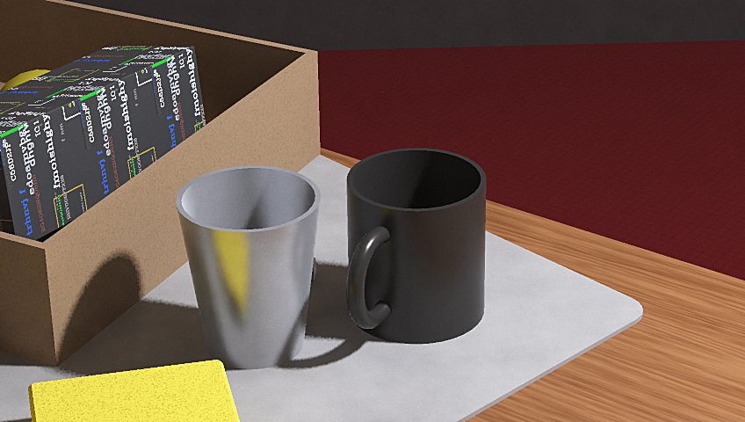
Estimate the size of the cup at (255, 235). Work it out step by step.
Actual span: about 11.2 cm
Opposite edges: (241, 166), (281, 363)
Span in pixels = sqrt((281 - 241)^2 + (363 - 166)^2) = 201 px
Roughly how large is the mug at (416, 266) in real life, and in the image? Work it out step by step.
Actual span: about 11.5 cm
Opposite edges: (416, 148), (416, 343)
Span in pixels = 343 - 148 = 195 px
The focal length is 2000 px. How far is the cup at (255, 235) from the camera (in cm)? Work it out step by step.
Depth = focal length * actual span / span in pixels = 2000 * 11.2 / 201 = 111.4 cm
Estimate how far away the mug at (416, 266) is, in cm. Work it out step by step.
Depth = focal length * actual span / span in pixels = 2000 * 11.5 / 195 = 117.9 cm
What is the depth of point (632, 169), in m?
3.223
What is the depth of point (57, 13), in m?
1.397
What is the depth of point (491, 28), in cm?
365.8
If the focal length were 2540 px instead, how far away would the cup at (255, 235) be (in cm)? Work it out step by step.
Depth = focal length * actual span / span in pixels = 2540 * 11.2 / 201 = 141.5 cm
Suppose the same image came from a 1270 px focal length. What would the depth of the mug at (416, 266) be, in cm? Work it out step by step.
Depth = focal length * actual span / span in pixels = 1270 * 11.5 / 195 = 74.9 cm
